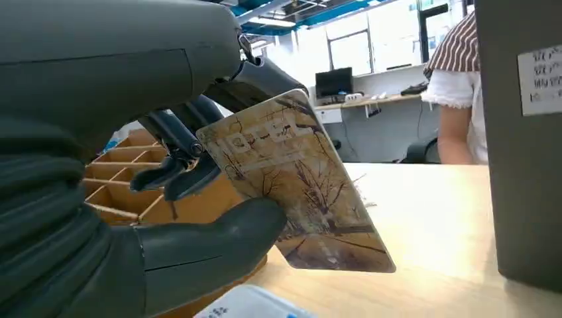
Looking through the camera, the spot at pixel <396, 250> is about 277mm away.
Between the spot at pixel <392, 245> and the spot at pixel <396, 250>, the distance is 10mm.
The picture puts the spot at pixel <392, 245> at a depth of 286mm.
